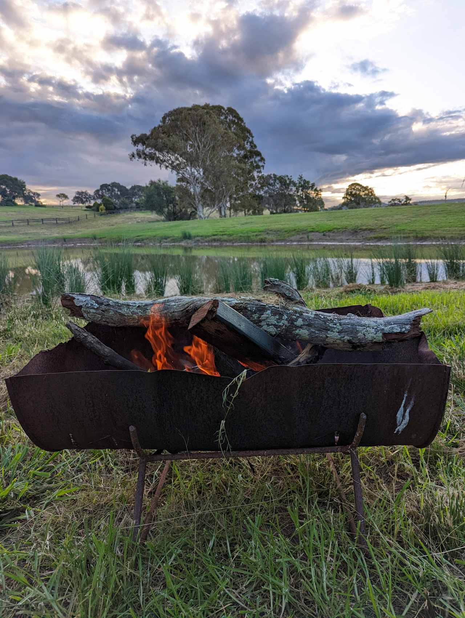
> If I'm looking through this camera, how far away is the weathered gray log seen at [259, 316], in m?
0.942 m
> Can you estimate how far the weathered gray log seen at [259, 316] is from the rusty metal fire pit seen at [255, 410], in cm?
21.5 cm
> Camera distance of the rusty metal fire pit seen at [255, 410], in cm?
84.3 cm
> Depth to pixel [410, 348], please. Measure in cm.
96.3 cm
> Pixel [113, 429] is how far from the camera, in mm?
861 mm
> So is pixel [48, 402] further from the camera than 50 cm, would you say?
yes
